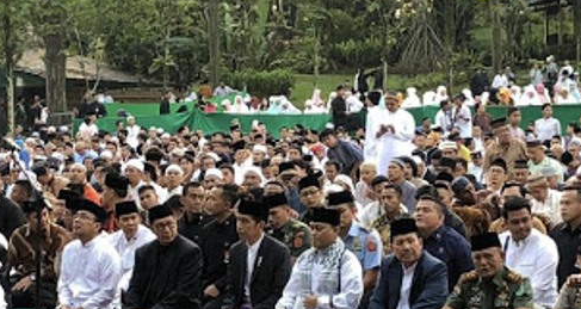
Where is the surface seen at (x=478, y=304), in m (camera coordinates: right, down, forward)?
(1.16, 0.93, 8.79)

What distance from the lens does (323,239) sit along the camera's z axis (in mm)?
9964

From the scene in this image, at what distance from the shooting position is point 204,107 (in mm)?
30875

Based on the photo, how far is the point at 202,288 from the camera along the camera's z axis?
38.1ft

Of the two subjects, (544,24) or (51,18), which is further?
(544,24)

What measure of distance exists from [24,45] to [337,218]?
2869 centimetres

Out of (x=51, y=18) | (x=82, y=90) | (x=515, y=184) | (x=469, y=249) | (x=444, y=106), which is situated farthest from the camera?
(x=82, y=90)

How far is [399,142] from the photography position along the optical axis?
1767 centimetres

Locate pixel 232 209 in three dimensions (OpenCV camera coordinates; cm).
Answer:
(-49, 46, 1195)

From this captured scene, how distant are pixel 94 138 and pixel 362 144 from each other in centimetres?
424

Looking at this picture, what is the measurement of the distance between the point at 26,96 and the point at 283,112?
16811 millimetres

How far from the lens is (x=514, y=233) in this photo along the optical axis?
9561mm

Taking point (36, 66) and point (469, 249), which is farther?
point (36, 66)

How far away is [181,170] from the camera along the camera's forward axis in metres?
15.8

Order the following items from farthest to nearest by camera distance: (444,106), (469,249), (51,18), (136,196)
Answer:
1. (51,18)
2. (444,106)
3. (136,196)
4. (469,249)

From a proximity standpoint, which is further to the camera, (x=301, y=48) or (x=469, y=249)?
(x=301, y=48)

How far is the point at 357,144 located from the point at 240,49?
2799cm

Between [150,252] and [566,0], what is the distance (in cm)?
3822

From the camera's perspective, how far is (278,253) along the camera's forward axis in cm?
1075

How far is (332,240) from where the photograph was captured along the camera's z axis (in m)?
9.99

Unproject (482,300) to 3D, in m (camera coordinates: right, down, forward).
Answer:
(1.18, 0.89, 8.76)

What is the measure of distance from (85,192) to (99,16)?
78.2 feet

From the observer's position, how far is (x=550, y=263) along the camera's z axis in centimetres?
945
